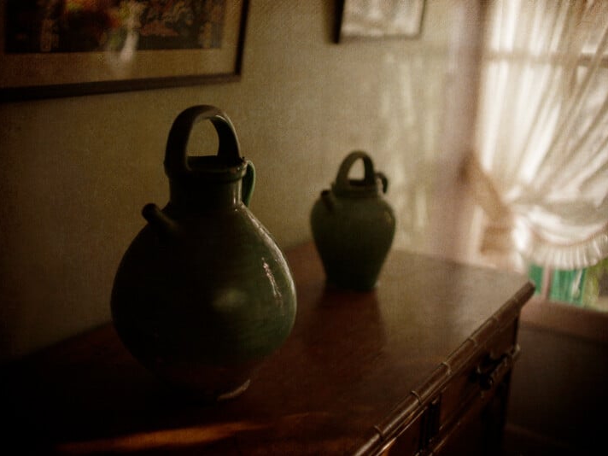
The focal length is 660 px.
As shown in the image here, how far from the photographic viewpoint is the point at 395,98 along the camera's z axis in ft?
6.52

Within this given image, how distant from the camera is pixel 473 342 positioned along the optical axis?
116 cm

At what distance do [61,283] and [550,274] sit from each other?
174cm

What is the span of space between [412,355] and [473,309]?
0.84ft

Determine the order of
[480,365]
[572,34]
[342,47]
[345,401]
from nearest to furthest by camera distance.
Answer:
[345,401] → [480,365] → [342,47] → [572,34]

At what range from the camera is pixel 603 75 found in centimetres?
203

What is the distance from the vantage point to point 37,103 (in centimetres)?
98

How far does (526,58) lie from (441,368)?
57.3 inches

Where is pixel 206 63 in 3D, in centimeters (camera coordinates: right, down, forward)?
(-18, -31, 124)

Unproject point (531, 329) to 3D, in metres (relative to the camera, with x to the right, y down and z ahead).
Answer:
(0.81, 0.36, 2.32)

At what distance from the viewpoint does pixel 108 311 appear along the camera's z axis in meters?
1.18

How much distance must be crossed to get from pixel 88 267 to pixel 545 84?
1631 millimetres

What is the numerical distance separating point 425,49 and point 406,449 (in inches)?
55.8

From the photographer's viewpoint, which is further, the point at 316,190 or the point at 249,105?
the point at 316,190

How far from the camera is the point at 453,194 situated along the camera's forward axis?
242cm

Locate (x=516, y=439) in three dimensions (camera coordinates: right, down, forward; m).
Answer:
(0.76, 0.76, 2.36)

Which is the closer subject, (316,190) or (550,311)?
(316,190)

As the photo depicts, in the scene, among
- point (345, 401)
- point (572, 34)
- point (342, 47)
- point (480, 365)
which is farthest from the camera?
point (572, 34)

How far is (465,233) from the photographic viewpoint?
248 cm

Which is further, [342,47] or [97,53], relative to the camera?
[342,47]

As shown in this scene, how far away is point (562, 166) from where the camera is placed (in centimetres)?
215

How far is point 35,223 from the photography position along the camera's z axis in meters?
1.02

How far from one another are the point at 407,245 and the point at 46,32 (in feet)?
4.98
